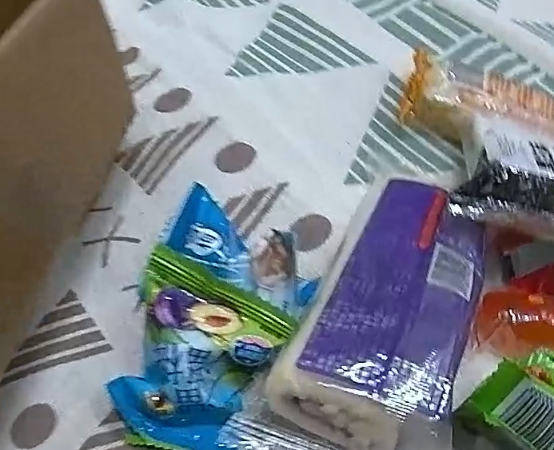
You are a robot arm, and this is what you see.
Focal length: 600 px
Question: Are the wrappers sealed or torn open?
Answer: The wrappers appear to be sealed.

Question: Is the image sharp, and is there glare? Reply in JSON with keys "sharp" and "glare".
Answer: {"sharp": false, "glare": true}

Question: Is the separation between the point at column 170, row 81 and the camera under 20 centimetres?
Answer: no

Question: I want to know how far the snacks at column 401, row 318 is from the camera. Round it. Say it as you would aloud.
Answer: sixteen centimetres

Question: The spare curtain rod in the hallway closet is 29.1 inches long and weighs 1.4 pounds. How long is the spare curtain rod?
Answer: The spare curtain rod is 29.1 inches long.

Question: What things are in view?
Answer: Several packaged snacks in colorful wrappers, a patterned cloth and part of a brown cardboard-like object are in view.

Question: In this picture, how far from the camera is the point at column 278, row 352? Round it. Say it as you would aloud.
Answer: seventeen centimetres

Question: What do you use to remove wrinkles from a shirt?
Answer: An iron or a steamer

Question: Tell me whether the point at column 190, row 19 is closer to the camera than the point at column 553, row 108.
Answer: no

